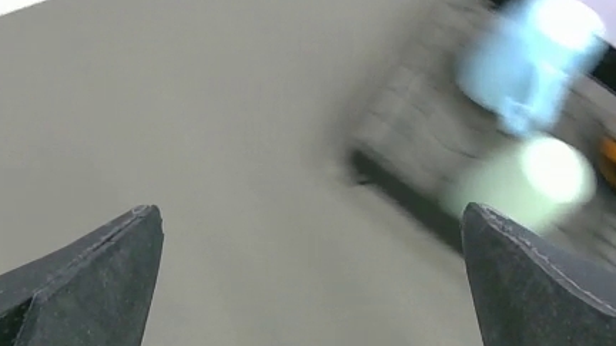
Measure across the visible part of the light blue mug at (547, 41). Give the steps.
Actual span ≈ 12.6 cm
Edges: (491, 110), (580, 3)
Span in pixels = √((580 - 491)² + (110 - 3)²) = 139 px
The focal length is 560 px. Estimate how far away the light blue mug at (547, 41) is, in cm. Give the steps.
Depth = focal length · actual span / span in pixels = 560 · 12.6 / 139 = 50.8 cm
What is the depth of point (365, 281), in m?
0.483
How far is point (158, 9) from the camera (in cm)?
54.8
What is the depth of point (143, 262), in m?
0.134
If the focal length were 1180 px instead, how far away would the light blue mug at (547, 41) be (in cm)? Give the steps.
Depth = focal length · actual span / span in pixels = 1180 · 12.6 / 139 = 107.0 cm
